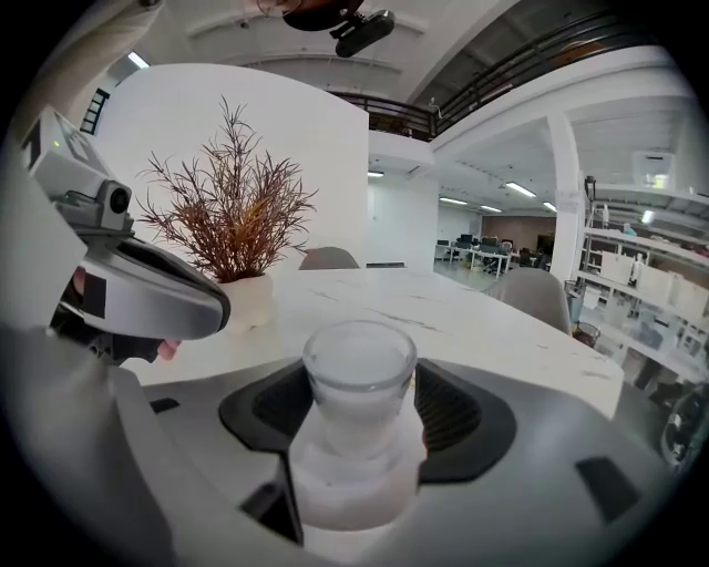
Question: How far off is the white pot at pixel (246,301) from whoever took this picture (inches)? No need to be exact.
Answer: 8 inches.

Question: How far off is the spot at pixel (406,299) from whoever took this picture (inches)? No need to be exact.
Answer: 14 inches.

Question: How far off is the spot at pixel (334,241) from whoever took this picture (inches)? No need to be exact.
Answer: 48 inches.

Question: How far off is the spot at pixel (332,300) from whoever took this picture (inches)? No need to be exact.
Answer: 14 inches.

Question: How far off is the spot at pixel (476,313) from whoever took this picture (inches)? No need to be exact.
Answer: 12 inches.

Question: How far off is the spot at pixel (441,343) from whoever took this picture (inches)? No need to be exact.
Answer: 9 inches.

